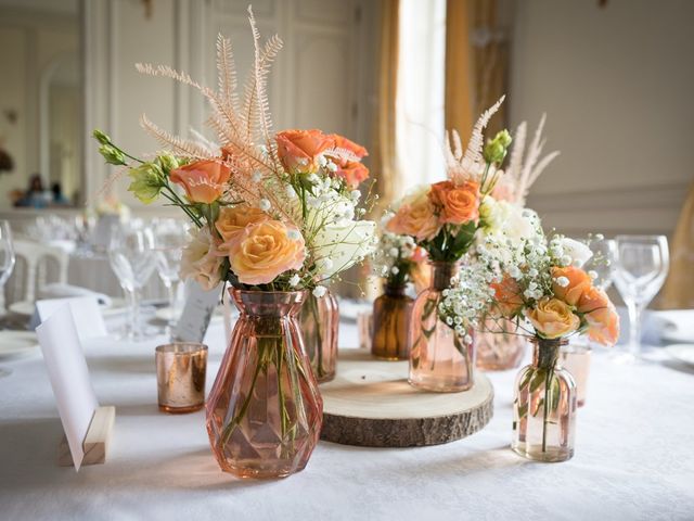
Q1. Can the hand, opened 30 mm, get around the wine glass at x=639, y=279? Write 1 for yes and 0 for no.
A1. 0

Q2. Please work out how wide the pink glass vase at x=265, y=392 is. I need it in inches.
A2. Around 3.7 in across.

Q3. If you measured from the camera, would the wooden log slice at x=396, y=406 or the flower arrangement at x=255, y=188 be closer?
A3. The flower arrangement, I think.

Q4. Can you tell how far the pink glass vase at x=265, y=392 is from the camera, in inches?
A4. Close to 31.7 in.

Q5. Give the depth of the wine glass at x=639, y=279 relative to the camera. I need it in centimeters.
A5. The camera is 131.6 cm from the wine glass at x=639, y=279.

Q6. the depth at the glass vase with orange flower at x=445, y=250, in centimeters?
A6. 102.7 cm from the camera.

